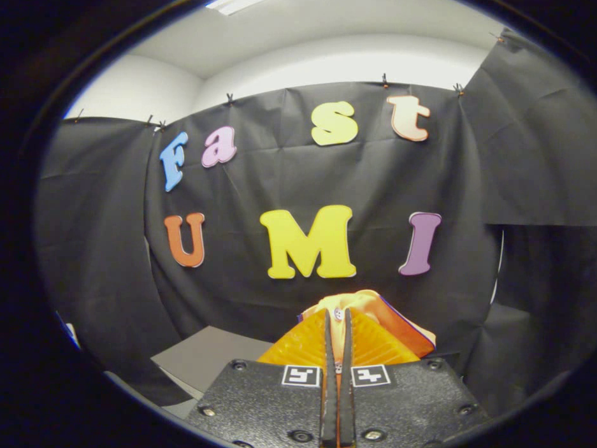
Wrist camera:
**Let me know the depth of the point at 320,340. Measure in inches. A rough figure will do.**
roughly 4 inches

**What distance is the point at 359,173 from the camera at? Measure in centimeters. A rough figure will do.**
roughly 70 centimeters

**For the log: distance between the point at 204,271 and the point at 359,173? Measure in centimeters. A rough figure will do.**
roughly 87 centimeters

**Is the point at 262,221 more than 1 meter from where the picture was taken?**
no

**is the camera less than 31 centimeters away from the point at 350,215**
no

